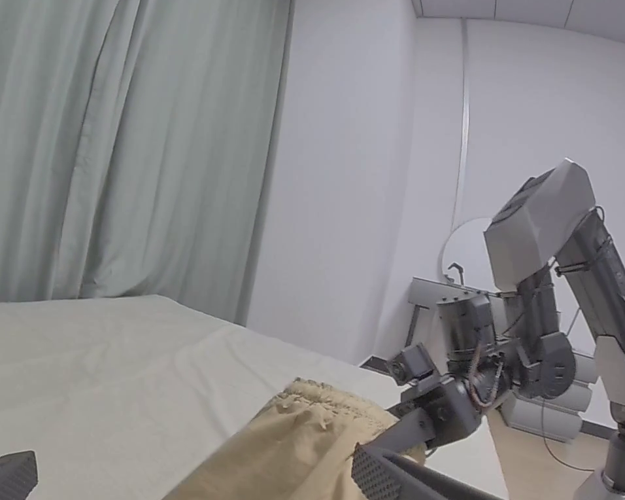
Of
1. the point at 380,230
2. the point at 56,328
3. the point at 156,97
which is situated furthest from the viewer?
the point at 380,230

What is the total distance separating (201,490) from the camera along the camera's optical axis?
250 millimetres

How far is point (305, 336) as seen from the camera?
2153mm

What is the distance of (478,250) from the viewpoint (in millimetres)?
2545

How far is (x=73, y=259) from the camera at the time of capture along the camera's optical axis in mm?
1065

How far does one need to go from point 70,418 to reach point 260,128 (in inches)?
79.12

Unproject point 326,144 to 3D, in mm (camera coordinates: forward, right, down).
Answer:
(2219, 109, -671)

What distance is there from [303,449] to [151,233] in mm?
1402

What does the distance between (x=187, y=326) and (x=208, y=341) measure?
15.0 cm

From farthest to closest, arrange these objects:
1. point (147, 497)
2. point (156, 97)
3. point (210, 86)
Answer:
point (210, 86) → point (156, 97) → point (147, 497)

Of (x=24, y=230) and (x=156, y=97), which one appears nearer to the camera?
(x=24, y=230)

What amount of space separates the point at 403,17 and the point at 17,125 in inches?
98.24

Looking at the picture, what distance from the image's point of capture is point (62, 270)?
40.72 inches

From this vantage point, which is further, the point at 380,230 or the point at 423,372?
the point at 380,230

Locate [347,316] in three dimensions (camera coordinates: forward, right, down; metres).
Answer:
(2.114, 0.221, 0.396)

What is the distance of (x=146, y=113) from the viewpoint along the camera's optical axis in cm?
129.3

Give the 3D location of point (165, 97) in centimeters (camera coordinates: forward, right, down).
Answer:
(137.3, -61.4, -70.5)

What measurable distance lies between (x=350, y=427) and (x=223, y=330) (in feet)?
3.485

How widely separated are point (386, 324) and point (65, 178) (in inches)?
92.40

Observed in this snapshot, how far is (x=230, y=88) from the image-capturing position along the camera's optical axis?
179.4 cm

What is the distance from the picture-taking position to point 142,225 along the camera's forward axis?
1369 mm

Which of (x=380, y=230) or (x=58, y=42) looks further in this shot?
(x=380, y=230)

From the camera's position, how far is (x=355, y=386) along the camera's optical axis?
96.4 cm
